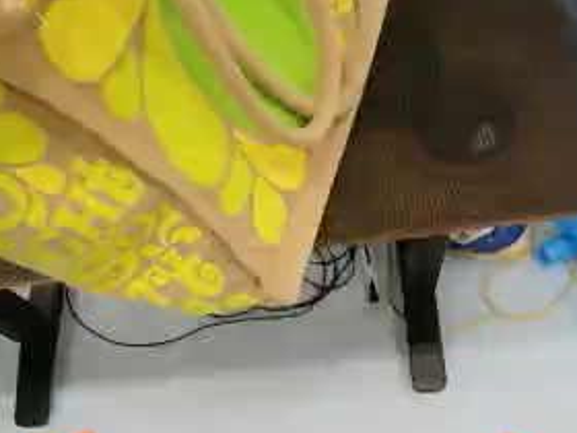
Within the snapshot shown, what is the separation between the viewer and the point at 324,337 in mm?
1073

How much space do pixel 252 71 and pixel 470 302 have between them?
2.741 feet

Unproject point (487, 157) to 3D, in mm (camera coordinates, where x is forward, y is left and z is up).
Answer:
(474, -182, 51)

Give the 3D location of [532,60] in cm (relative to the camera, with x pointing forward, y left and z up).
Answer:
(52.9, -24.0, 14.8)

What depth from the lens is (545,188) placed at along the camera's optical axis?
1.462 feet

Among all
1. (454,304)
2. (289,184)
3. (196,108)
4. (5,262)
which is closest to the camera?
(196,108)

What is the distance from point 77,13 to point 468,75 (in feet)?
1.22

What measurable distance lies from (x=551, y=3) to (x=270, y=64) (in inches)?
13.12

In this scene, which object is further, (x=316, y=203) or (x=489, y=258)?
(x=489, y=258)

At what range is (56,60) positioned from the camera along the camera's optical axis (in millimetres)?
294

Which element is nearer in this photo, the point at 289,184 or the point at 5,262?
the point at 289,184

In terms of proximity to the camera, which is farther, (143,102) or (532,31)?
(532,31)

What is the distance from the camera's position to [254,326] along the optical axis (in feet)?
3.66

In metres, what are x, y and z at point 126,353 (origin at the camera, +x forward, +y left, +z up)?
(1.131, 0.386, -0.322)

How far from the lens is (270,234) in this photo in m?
0.41

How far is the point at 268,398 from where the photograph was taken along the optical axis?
1.01 metres

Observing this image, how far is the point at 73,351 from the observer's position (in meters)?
1.16

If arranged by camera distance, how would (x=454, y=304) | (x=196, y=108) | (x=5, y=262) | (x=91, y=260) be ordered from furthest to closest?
1. (x=454, y=304)
2. (x=5, y=262)
3. (x=196, y=108)
4. (x=91, y=260)

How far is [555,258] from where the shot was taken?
3.506 feet

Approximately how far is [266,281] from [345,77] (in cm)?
23.2

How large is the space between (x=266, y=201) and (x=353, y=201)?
0.09m

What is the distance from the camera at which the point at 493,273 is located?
1.09 meters

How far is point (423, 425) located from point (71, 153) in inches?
34.05
